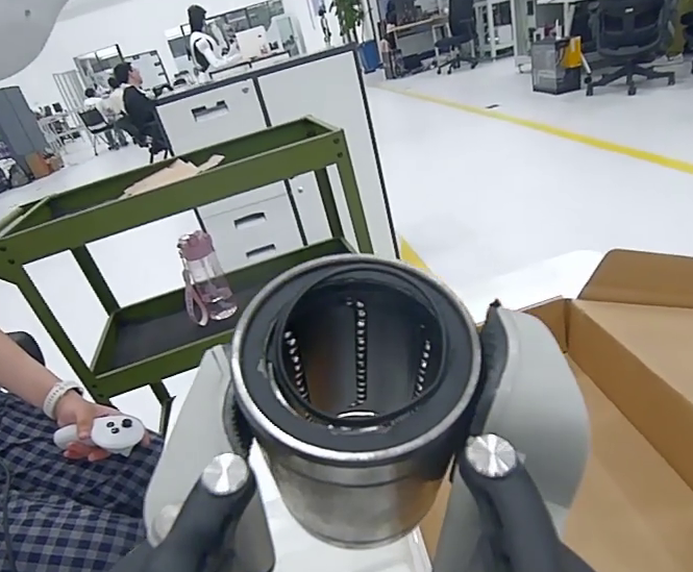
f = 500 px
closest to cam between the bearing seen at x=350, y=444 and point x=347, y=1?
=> The bearing seen at x=350, y=444, it seems.
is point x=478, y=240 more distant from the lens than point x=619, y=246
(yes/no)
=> Yes.
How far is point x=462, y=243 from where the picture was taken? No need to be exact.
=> 7 feet or so.
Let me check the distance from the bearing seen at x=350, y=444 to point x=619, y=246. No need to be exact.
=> Estimated: 7 feet.
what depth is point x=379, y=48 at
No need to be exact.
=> Looks like 20 feet.
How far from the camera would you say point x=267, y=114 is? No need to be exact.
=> Somewhere near 6 feet.
